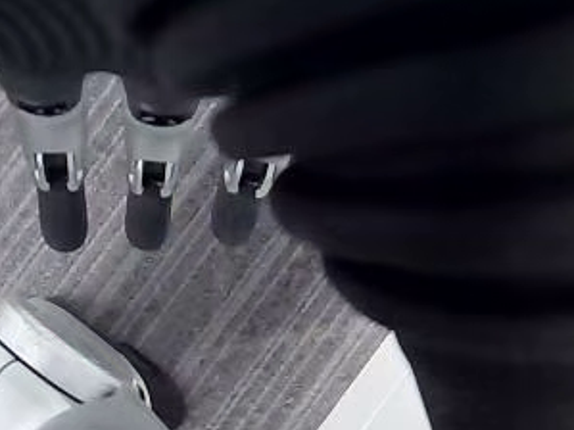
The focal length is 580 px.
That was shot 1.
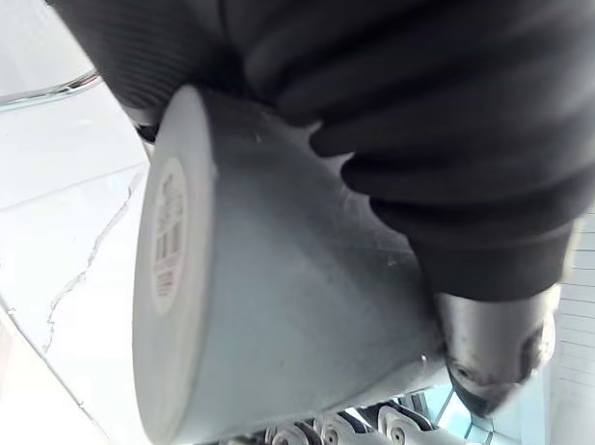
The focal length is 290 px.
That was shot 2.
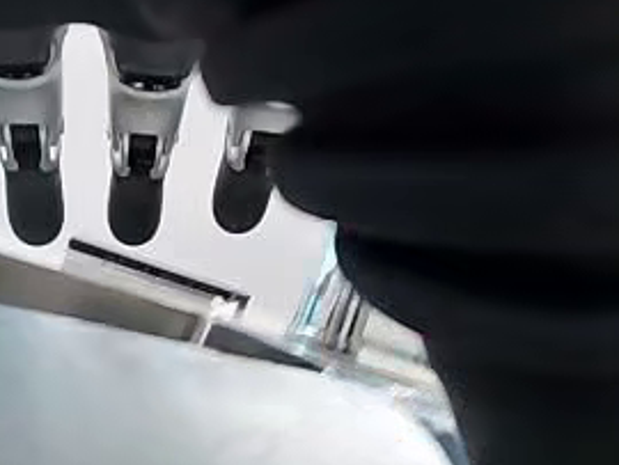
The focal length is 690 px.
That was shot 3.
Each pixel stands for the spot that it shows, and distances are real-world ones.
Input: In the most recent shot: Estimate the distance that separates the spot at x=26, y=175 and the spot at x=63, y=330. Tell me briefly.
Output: Around 0.100 m, point to point.
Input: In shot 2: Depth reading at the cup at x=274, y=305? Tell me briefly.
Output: 0.065 m or so.
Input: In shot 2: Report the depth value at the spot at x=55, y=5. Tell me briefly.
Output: About 0.066 m from the camera.
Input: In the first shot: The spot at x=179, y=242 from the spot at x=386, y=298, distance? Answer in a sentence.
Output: I get 0.524 m.
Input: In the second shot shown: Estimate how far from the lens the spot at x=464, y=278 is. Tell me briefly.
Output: About 0.069 m from the camera.
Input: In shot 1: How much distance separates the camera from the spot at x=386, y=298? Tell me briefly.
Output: About 0.076 m.
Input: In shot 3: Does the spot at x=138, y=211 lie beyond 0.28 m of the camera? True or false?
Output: False.
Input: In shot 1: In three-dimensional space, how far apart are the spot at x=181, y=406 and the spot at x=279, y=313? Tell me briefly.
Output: Estimated: 0.140 m.
